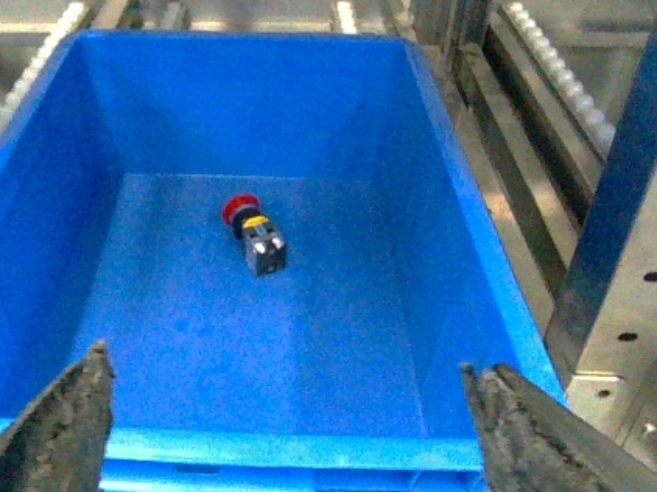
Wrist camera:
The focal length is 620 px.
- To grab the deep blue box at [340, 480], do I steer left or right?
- Right, I think.
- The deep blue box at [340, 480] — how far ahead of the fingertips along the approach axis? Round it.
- 10 cm or so.
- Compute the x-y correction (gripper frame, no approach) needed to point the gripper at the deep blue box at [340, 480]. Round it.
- Move 3 cm to the right and 15 cm down.
